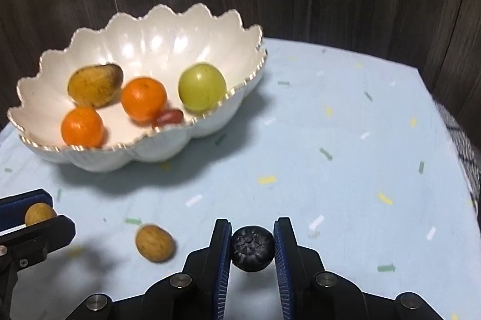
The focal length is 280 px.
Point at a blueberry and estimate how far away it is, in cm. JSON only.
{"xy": [251, 245], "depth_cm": 11.4}
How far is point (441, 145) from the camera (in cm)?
23.8
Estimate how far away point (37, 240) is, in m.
0.10
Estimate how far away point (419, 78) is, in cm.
32.4
